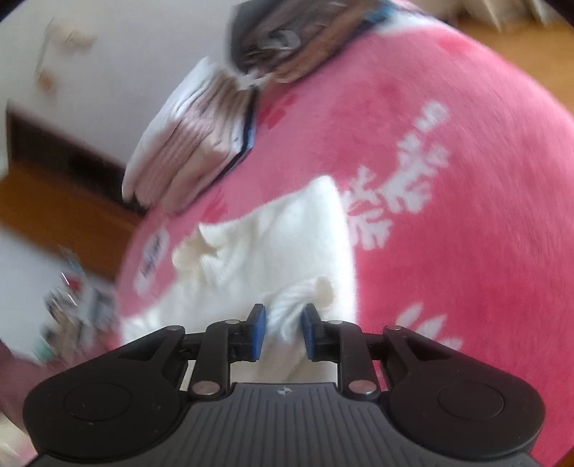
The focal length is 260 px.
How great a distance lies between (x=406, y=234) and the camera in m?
0.16

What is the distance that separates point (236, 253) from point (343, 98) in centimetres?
21.8

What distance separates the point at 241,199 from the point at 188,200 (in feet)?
0.76

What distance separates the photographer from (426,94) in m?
0.18

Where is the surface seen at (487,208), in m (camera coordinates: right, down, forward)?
(0.114, -0.021, 0.118)

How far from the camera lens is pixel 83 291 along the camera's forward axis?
1591 mm

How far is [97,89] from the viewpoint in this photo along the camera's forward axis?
1.11m

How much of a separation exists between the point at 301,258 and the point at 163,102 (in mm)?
1560

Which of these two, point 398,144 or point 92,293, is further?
point 92,293

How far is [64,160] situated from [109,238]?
3.362 feet

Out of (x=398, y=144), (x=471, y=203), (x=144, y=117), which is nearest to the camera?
(x=471, y=203)

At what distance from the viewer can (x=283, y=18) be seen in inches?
10.65

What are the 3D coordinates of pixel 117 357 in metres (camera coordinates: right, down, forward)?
(-0.048, 0.032, 0.062)

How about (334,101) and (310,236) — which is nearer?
(310,236)

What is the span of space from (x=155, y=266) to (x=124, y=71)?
4.135 feet

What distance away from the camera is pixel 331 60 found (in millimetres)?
342

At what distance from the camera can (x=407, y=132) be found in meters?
0.18

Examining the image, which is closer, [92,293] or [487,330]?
[487,330]

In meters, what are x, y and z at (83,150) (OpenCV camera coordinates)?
(-1.533, -0.728, 1.518)

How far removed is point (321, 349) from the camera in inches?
3.56

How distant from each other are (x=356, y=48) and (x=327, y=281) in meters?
0.35

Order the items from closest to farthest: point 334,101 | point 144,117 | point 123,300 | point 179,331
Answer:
point 179,331, point 334,101, point 123,300, point 144,117

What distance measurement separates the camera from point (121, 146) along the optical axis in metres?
1.55
